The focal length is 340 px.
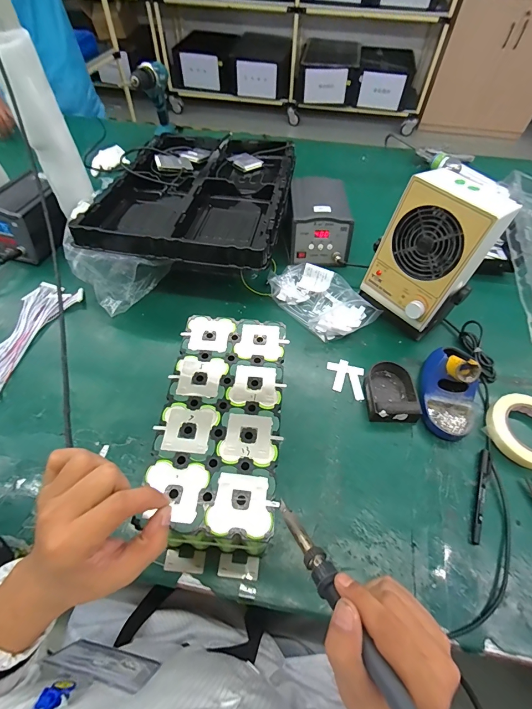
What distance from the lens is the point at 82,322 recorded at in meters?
0.648

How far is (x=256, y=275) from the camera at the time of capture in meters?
0.734

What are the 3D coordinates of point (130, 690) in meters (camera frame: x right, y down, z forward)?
(-0.119, 0.296, 0.299)

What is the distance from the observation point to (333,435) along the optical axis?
0.531m

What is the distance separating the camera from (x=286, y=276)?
0.705m

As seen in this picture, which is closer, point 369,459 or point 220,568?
point 220,568

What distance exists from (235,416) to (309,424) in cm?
18.1

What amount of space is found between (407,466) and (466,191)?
41.3 cm

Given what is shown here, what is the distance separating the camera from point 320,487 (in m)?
0.486

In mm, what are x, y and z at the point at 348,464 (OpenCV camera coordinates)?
(123, 164, 507)

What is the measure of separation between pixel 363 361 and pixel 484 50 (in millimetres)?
2525

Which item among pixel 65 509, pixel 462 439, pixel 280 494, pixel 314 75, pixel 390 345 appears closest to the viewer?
pixel 65 509

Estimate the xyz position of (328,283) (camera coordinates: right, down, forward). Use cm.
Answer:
(12.4, -14.1, 67.8)

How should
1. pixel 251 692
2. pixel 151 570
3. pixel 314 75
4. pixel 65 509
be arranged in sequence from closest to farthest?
pixel 65 509, pixel 251 692, pixel 151 570, pixel 314 75

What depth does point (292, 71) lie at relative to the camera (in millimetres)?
2235

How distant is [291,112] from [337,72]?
39.0 cm

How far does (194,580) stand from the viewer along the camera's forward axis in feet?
1.375

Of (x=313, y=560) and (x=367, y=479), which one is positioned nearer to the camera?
(x=313, y=560)

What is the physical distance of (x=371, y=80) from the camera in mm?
2151

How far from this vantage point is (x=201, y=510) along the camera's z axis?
1.112 ft

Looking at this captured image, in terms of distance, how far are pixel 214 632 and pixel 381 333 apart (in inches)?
21.55

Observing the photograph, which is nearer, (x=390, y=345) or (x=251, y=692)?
(x=251, y=692)

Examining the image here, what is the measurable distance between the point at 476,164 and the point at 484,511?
3.181 ft
